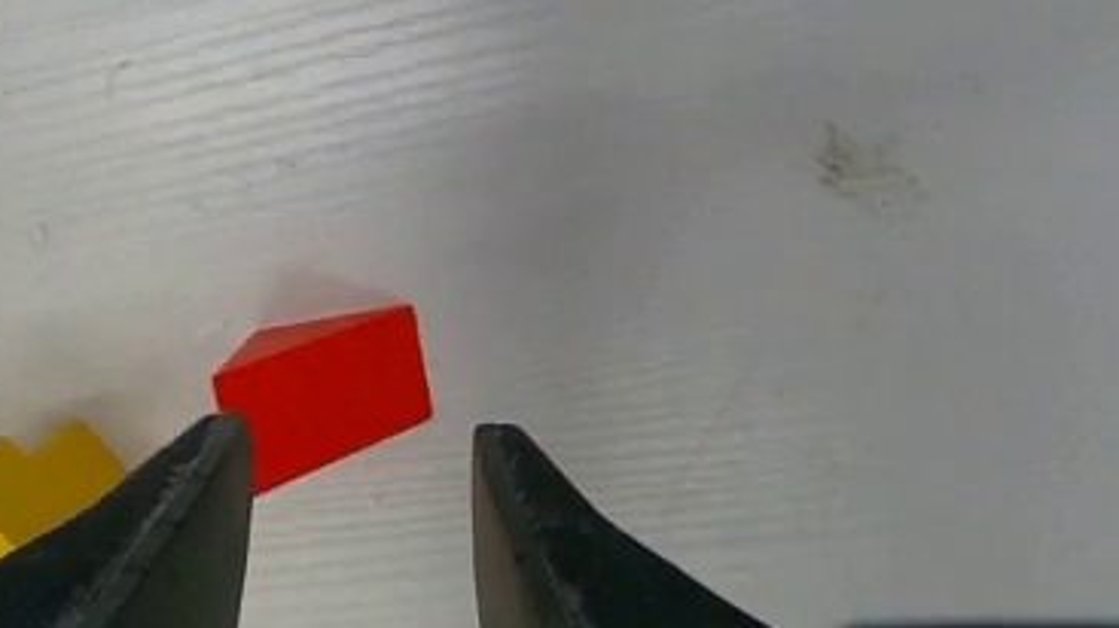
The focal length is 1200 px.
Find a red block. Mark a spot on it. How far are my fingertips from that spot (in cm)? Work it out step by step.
Where the fingertips would meet: at (361, 445), depth ≈ 14.9 cm
Red block: at (327, 388), depth ≈ 23.0 cm
Ahead = object depth - fingertip depth = 23.0 - 14.9 = 8.1 cm
Right of the fingertips ≈ -0.9 cm
Down from the fingertips ≈ -0.2 cm
Distance = √(ahead² + right² + down²) = √(8.1² + (-0.9)² + (-0.2)²) = 8.2 cm
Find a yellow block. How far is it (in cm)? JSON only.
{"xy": [7, 495], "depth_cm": 22.3}
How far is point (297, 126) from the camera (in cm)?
24.0
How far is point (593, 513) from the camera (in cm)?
10.9
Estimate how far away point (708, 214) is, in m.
0.235
